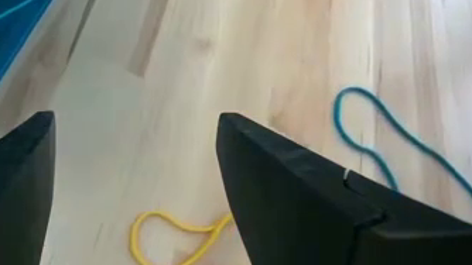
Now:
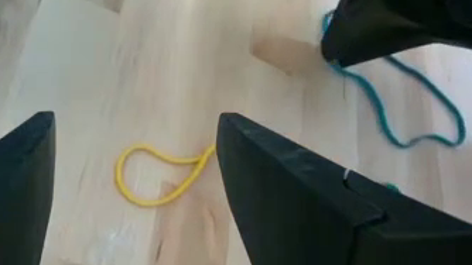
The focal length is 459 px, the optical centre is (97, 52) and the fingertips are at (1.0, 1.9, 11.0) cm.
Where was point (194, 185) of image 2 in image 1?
[207, 255]
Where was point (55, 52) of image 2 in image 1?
[80, 113]
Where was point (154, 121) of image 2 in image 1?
[171, 187]
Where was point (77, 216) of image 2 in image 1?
out of view
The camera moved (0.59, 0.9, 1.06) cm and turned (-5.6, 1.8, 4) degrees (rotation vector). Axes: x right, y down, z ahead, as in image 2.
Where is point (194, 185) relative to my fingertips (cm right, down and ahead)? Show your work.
In image 1: (207, 255)
Lens distortion: small, but there's too little parallax to triangulate reliably
Estimated depth ~ 23.8 cm
Right of the camera = (x - centre x) * depth / focal length = (194 - 97) * 23.8 / 459 = 5.0 cm
Down from the camera = (y - centre y) * depth / focal length = (185 - 52) * 23.8 / 459 = 6.9 cm
From the fingertips = (right, down, depth) - fingertips = (5.0, 6.9, 23.8) - (1.0, 1.9, 11.0) = (4.0, 5.0, 12.8) cm
Between the fingers? no
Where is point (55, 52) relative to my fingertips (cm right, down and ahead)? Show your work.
In image 1: (80, 113)
Lens distortion: small
Corrected for the turn = (80, 113) rotated by (5.6, -1.8, -4) degrees = (68, 69)
Parallax in y = 69 - 52 = 17 px
Pixels from centre = 69 - 52 = 17 px
Depth = (focal length * move down - pixels from centre * move ahead) / parallax = (459 * 0.9 - 17 * 1.06) / 17 = (413.1 - 18.02) / 17 = 395.08 / 17 = 23.2 cm
Right of the camera = (x - centre x) * depth / focal length = (55 - 97) * 23.2 / 459 = -2.1 cm
Down from the camera = (y - centre y) * depth / focal length = (52 - 52) * 23.2 / 459 = 0.0 cm
From the fingertips = (right, down, depth) - fingertips = (-2.1, 0.0, 23.2) - (1.0, 1.9, 11.0) = (-3.1, -1.9, 12.2) cm
Between the fingers? no
